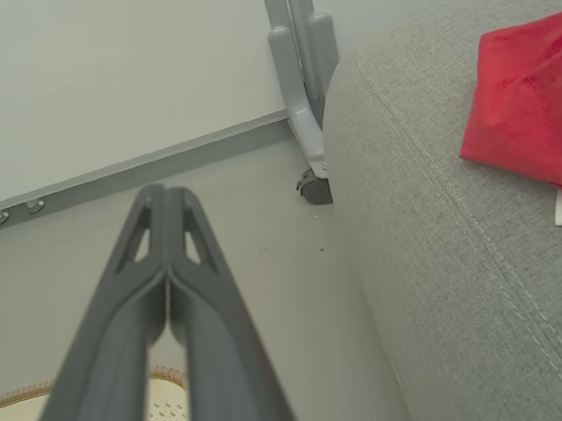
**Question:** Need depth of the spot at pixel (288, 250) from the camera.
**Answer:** roughly 76.3 cm

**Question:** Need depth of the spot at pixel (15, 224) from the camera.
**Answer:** roughly 96.1 cm

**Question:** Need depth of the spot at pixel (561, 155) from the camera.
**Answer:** roughly 27.3 cm

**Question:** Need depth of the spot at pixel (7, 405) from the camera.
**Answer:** roughly 48.0 cm

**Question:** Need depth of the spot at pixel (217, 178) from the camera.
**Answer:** roughly 92.4 cm

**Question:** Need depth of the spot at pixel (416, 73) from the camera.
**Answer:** roughly 41.0 cm

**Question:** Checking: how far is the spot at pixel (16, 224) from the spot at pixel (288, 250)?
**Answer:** roughly 60.8 cm

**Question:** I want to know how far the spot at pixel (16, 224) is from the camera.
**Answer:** roughly 95.9 cm

